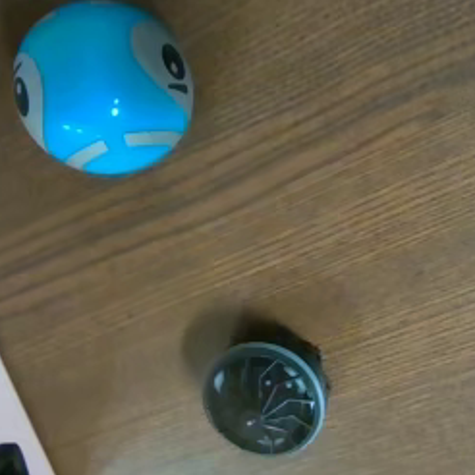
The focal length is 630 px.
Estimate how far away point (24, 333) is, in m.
0.298
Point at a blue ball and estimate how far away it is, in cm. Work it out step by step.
Position in the image: (103, 89)
Opposite edges: (14, 87), (194, 87)
Apparent size = 194 − 14 = 180 px
True size ≈ 5.9 cm
Distance from the camera = focal length × true size ÷ apparent size = 630 × 5.9 ÷ 180 = 20.6 cm
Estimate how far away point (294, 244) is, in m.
0.263
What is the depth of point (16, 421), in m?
0.301
